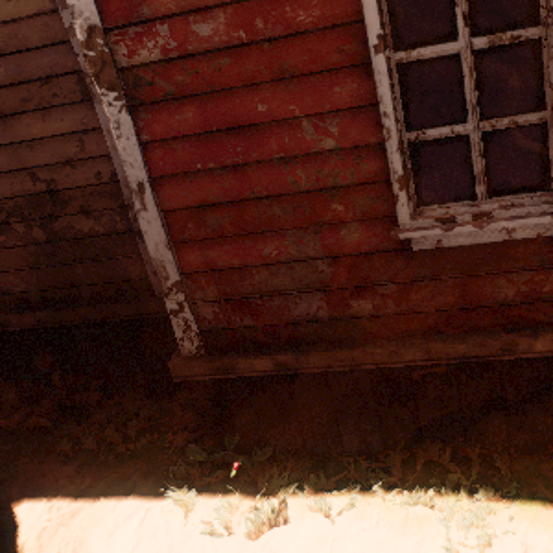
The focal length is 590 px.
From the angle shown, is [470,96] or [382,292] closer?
[470,96]

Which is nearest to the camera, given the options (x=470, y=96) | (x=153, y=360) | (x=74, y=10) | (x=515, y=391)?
(x=470, y=96)

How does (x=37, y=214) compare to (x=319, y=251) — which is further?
(x=37, y=214)

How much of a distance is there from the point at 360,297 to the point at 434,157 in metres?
4.01

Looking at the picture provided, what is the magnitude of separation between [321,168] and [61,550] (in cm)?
312

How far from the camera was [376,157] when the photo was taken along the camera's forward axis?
3.16 meters

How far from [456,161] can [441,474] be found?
12.9ft

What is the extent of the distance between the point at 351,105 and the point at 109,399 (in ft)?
12.9

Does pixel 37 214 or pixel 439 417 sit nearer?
pixel 439 417

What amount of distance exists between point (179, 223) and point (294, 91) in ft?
3.62

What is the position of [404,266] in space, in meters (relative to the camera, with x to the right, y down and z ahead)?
(0.77, -0.07, 3.43)

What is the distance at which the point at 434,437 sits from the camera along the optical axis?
411 cm

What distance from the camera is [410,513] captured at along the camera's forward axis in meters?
3.77

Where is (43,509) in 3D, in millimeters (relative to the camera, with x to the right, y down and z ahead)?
(-1693, 1691, 4699)

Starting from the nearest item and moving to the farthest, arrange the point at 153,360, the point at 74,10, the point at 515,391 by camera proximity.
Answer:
the point at 74,10, the point at 515,391, the point at 153,360

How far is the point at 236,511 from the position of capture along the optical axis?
417 centimetres

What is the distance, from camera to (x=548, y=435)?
388 cm

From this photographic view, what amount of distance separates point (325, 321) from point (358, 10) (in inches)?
73.3

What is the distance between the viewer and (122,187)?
15.3 feet

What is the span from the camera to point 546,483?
369 centimetres

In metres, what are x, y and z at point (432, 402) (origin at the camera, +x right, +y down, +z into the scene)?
(1.06, 0.83, 3.97)

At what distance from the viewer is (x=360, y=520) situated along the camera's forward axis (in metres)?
3.85

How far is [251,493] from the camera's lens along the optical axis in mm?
4272
